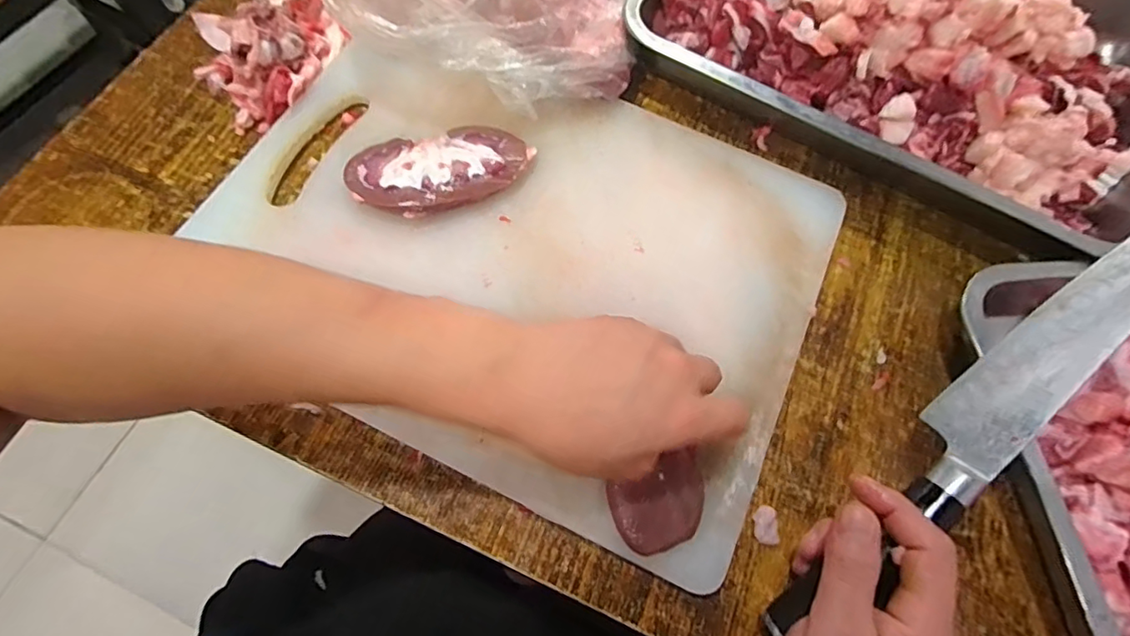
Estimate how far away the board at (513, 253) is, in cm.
35.7
